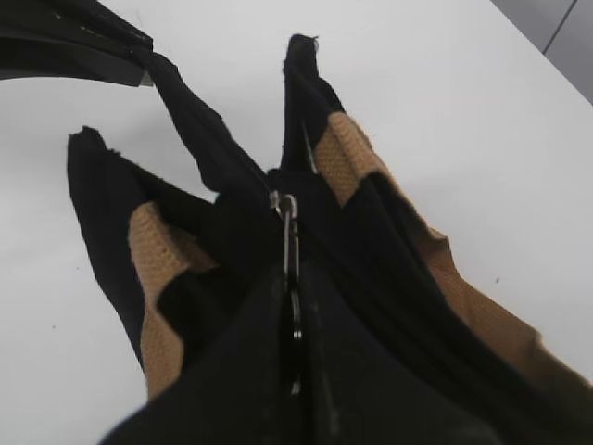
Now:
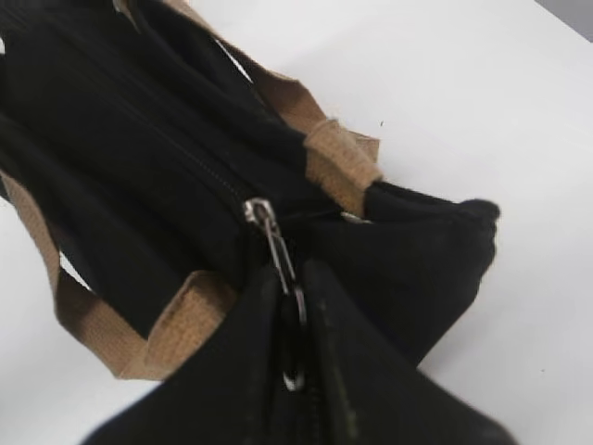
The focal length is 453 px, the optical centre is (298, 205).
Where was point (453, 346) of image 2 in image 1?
out of view
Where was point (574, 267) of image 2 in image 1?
out of view
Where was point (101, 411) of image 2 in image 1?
out of view
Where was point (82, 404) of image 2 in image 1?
out of view
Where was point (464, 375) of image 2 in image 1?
out of view
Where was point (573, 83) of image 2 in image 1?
out of view
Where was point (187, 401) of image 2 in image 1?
on the gripper
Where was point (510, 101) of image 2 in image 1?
out of view
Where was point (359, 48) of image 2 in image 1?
[484, 195]
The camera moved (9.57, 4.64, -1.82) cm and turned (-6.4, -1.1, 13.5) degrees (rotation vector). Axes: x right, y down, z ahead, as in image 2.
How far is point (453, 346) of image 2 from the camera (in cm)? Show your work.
Match in image 1: out of view, so can't triangulate
Estimated depth ≈ 30.3 cm
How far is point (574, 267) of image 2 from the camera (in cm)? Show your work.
Match in image 1: out of view, so can't triangulate
Estimated depth ≈ 30.5 cm
